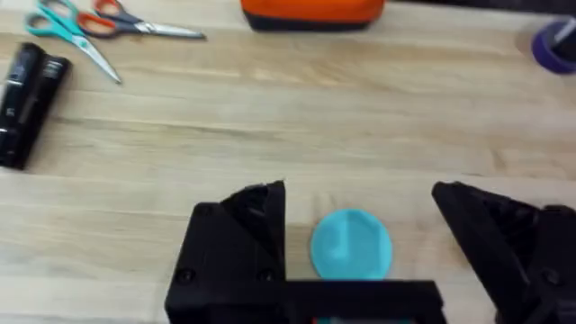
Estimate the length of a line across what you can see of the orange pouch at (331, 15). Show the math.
Physical span ~ 21.8 cm
Opposite edges: (247, 15), (379, 15)
Span in pixels = 379 - 247 = 132 px
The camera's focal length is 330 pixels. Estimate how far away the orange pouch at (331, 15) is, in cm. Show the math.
Depth = focal length * physical span / span in pixels = 330 * 21.8 / 132 = 54.5 cm
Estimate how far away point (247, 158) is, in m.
0.498
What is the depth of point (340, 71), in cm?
54.7
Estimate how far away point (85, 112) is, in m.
0.506
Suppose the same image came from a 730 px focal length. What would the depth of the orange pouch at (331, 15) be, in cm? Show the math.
Depth = focal length * physical span / span in pixels = 730 * 21.8 / 132 = 120.6 cm
